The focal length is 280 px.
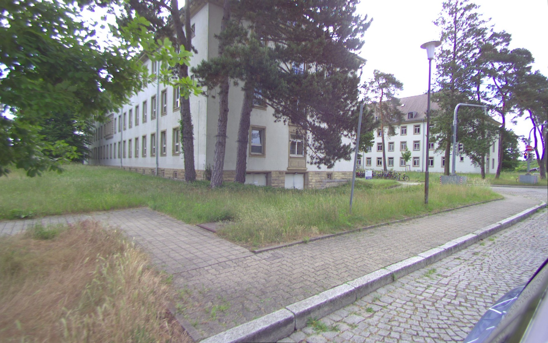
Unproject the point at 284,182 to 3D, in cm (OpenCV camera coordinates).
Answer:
(111, 108, 2269)

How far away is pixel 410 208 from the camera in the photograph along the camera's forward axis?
8170mm

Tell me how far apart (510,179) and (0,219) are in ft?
153

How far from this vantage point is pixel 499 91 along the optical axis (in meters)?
39.4

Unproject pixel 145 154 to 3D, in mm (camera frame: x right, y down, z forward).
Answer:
(-12650, -1306, 28670)

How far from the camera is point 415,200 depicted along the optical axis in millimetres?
9572

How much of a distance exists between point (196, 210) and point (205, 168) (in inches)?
449

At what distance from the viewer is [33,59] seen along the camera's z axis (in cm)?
281

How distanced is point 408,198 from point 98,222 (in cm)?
903

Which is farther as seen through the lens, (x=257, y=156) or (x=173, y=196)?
(x=257, y=156)

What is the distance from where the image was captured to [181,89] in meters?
3.77

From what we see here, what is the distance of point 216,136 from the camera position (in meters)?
13.4

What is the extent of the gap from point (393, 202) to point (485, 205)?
5.32 m

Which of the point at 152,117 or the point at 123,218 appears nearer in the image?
the point at 123,218

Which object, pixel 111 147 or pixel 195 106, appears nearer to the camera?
pixel 195 106

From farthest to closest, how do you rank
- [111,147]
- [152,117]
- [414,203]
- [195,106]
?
[111,147], [152,117], [195,106], [414,203]

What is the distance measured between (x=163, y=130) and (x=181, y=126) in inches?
440

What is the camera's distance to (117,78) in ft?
11.0

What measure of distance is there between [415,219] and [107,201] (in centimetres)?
897

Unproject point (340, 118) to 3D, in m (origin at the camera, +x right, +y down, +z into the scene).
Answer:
(3.50, -2.40, 14.17)

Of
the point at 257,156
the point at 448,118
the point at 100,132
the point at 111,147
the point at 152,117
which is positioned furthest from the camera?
the point at 100,132

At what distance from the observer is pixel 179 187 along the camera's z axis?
13.2 meters

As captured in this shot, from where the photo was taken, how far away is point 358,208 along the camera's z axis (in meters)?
7.56
